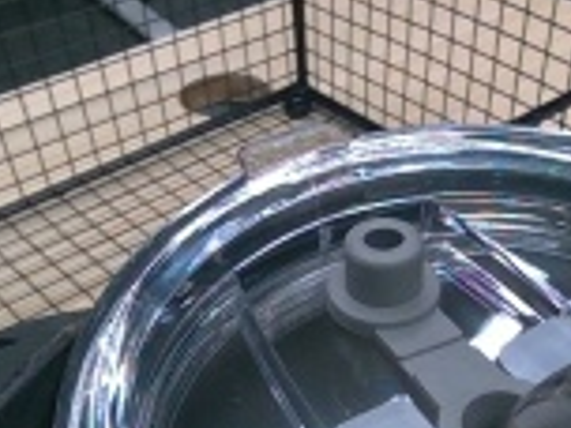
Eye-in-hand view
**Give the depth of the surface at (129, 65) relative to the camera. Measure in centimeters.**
50.8 cm

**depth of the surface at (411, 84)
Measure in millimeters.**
469 mm

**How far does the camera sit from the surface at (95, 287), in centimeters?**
34.5 cm

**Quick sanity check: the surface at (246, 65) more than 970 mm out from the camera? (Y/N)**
N

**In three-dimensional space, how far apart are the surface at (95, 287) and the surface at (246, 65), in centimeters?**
19.9 cm

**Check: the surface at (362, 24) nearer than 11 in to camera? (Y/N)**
N

